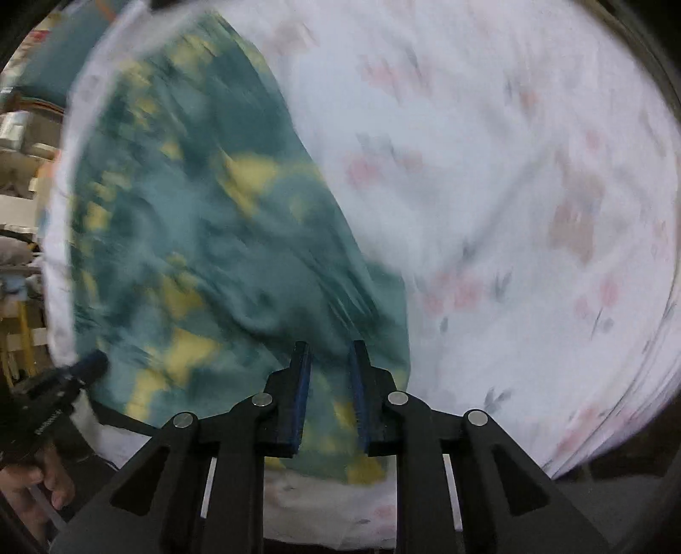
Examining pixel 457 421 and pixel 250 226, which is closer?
pixel 457 421

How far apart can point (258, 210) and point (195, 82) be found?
144 mm

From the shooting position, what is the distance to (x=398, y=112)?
129 mm

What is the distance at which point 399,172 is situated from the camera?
0.426 feet

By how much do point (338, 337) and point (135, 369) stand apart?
18.1cm

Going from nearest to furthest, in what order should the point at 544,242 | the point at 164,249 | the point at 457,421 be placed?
the point at 457,421 < the point at 544,242 < the point at 164,249

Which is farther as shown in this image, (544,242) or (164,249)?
(164,249)

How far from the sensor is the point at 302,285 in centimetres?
14.0

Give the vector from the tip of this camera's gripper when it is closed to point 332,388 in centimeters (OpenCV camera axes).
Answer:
(0.0, 2.1, 0.6)

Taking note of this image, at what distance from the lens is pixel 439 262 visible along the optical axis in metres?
0.126

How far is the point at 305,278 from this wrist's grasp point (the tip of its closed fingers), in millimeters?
44

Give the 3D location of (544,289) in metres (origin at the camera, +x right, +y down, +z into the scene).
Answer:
(0.120, 0.003, 0.111)

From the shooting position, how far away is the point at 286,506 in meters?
0.142

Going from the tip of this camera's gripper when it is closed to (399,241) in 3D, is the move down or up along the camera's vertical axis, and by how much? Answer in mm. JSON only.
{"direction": "up", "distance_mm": 58}

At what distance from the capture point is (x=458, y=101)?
0.388ft

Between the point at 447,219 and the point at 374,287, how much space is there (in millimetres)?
53

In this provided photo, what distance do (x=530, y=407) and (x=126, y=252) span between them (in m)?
0.311

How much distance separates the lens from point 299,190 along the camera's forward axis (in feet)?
0.475

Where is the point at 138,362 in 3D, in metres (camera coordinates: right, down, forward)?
(-0.162, 0.066, 0.170)

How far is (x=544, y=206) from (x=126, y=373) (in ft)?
1.096

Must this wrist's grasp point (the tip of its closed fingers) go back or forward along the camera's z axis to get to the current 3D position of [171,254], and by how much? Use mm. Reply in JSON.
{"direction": "forward", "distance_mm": 31}

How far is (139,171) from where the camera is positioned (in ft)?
0.554

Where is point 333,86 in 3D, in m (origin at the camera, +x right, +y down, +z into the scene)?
(0.002, -0.130, 0.138)

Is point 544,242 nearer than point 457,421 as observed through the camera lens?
No

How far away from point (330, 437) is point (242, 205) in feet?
0.489

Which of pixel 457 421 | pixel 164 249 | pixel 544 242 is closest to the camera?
pixel 457 421

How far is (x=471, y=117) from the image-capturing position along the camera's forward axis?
117 mm
